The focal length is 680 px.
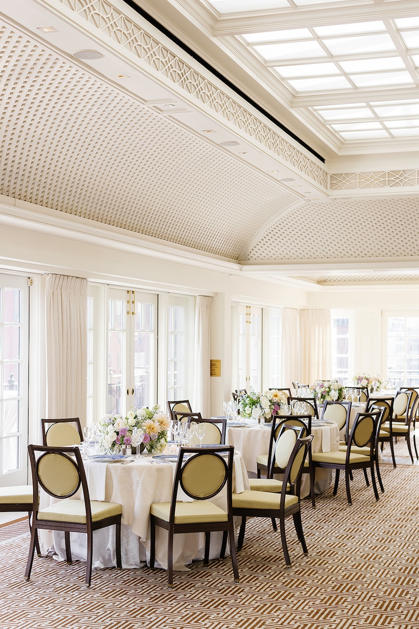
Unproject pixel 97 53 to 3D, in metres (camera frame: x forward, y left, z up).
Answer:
(4.33, 0.71, 1.66)

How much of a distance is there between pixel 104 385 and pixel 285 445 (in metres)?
3.09

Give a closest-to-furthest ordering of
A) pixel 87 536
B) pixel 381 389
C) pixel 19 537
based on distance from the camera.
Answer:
pixel 87 536 → pixel 19 537 → pixel 381 389

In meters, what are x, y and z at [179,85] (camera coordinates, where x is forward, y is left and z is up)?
(5.12, 0.22, 1.72)

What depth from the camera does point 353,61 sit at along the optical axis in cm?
578

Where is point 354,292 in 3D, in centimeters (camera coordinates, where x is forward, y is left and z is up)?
(1633, -348, 53)

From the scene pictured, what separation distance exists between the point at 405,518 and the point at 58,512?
3.77m

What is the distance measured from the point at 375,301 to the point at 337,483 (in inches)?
351

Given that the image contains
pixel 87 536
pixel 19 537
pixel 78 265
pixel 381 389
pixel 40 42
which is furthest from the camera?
pixel 381 389

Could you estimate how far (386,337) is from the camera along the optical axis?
1639 cm

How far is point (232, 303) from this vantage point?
12.6 metres

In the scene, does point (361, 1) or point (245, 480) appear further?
point (245, 480)

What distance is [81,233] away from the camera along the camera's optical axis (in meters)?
7.20

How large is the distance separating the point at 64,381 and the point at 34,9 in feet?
15.1

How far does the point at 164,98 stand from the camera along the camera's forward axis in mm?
5305

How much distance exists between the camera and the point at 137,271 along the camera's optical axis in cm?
891

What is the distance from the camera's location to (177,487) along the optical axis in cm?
493

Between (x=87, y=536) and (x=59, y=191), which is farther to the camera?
(x=59, y=191)

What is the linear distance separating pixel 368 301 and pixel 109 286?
902cm

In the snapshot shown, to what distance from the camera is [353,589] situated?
16.1 ft

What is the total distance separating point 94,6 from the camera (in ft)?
13.1

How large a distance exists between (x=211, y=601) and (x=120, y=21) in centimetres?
387

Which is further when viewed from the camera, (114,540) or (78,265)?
(78,265)
